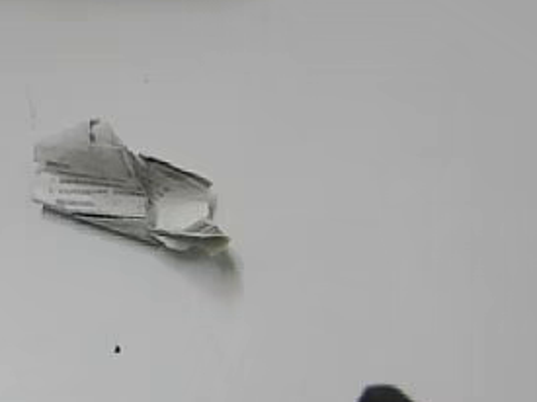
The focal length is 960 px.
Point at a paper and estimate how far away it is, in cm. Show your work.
Position in the image: (127, 194)
Opposite edges: (36, 152), (214, 211)
Apparent span = √((214 - 36)² + (211 - 152)²) = 188 px
True span ≈ 7.7 cm
Depth = focal length × true span / apparent span = 960 × 7.7 / 188 = 39.3 cm
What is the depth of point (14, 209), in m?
0.394
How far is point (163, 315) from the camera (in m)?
0.370
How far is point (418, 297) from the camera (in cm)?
37.8
